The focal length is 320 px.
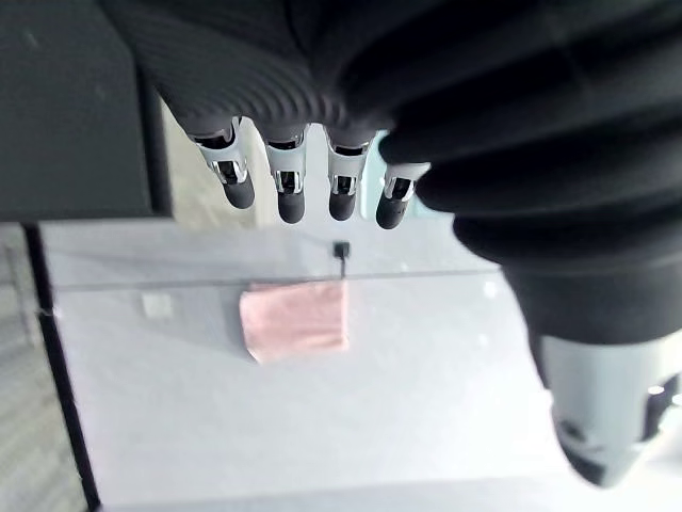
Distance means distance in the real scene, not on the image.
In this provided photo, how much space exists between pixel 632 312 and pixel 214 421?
1.384m

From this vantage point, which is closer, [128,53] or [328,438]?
[128,53]

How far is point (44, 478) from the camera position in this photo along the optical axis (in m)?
0.829

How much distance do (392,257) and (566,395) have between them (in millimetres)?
1037

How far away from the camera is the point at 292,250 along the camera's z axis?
1.106 meters

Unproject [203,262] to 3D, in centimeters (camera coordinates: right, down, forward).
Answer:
(-49.8, -1.0, 109.3)

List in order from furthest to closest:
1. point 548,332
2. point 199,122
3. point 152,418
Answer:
1. point 152,418
2. point 199,122
3. point 548,332

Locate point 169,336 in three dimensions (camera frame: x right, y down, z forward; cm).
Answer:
(-63.0, 24.7, 113.1)

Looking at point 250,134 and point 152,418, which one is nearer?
point 250,134

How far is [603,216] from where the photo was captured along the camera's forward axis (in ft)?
0.205

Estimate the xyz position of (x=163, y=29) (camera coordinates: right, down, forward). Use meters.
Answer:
(-0.041, -0.052, 0.070)

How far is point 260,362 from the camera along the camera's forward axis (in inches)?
45.91

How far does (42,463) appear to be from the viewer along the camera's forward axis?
0.828 metres

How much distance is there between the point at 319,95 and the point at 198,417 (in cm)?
137.4

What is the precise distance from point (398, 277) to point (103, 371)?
1.050 meters

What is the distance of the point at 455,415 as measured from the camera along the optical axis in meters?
1.243

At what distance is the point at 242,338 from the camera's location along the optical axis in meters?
1.147

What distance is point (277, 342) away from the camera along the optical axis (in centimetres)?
115.3

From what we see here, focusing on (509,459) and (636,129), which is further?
(509,459)

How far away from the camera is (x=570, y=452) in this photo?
128 millimetres

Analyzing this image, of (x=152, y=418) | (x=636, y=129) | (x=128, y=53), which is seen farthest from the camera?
(x=152, y=418)

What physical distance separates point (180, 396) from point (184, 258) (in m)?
0.509

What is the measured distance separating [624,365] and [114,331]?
1.377m
